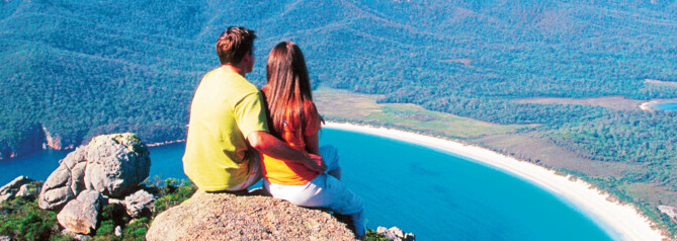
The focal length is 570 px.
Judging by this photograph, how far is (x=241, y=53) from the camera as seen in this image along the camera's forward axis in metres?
5.43

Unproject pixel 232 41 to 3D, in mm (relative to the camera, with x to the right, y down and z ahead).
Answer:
(-995, -745, 5349)

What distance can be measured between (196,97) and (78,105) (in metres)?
74.5

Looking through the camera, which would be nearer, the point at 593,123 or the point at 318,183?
the point at 318,183

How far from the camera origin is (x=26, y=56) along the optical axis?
7946cm

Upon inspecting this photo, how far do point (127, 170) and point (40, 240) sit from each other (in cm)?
324

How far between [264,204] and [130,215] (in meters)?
12.5

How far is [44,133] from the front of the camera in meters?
67.8

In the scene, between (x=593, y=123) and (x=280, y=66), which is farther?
(x=593, y=123)

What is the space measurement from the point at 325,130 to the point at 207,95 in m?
74.0

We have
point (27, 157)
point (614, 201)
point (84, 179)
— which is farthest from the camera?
point (27, 157)

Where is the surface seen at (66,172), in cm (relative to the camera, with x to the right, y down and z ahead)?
(-858, 164, 1815)

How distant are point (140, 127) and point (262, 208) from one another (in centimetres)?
7162

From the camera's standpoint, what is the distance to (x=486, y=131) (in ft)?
257

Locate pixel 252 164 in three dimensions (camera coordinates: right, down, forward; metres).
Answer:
(-0.86, 0.44, 5.69)

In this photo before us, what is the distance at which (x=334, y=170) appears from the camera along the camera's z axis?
6074 mm

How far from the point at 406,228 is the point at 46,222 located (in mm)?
36576

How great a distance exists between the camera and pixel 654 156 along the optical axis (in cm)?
6483

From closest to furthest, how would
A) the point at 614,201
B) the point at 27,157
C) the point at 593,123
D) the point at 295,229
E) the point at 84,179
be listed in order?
the point at 295,229 < the point at 84,179 < the point at 614,201 < the point at 27,157 < the point at 593,123

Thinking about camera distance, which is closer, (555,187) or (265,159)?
(265,159)

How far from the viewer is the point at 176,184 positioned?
75.4 feet

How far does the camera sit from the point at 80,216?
15451 millimetres

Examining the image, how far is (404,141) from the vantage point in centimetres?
7491
